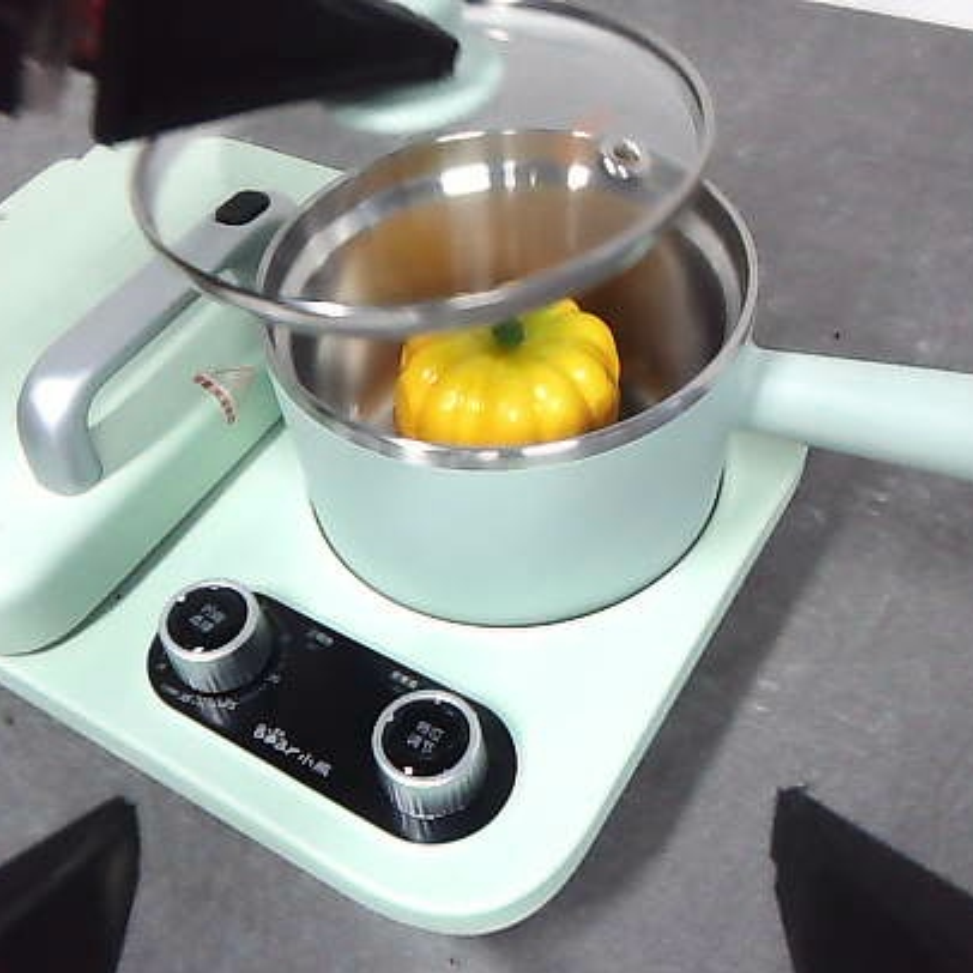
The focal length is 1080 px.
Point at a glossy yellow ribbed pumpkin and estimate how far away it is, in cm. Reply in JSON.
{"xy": [535, 377], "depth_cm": 35.7}
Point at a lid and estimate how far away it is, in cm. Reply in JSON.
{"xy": [504, 185], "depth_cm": 38.3}
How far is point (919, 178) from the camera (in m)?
0.57
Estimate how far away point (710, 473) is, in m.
0.35
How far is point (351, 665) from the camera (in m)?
0.36
